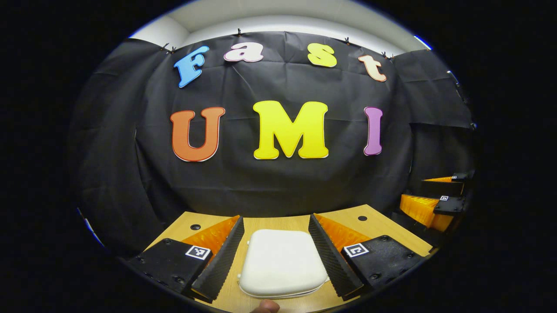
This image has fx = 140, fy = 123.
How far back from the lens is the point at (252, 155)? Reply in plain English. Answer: That's 23.1 inches.
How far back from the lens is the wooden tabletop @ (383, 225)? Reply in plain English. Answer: That's 17.9 inches.
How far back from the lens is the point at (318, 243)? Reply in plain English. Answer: That's 4.1 inches.
